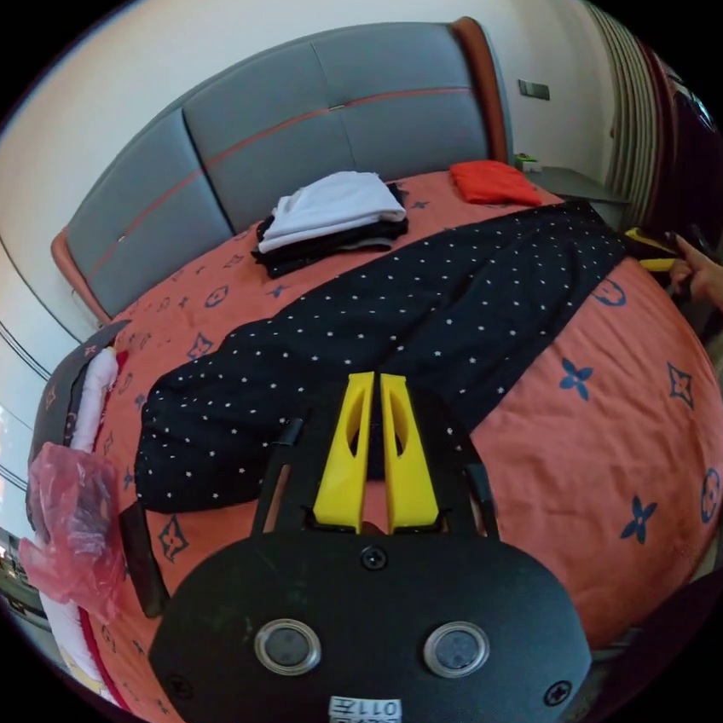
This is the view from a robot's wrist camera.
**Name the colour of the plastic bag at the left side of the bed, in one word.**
Pink

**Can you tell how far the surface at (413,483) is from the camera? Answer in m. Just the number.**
0.068

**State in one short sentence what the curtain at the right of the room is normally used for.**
It is used to cover a window and block light.

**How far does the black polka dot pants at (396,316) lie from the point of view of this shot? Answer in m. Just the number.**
0.268

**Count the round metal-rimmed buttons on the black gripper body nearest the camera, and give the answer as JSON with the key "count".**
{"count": 2}

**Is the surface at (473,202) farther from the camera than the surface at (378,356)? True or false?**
True.

